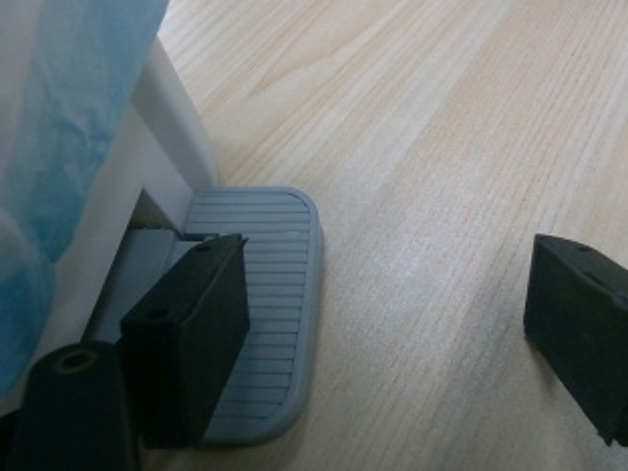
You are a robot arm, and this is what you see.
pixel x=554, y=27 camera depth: 16.1 cm
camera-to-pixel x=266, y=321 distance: 11.3 cm
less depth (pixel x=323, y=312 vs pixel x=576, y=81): pixel x=323, y=312
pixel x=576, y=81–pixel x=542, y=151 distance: 3.6 cm
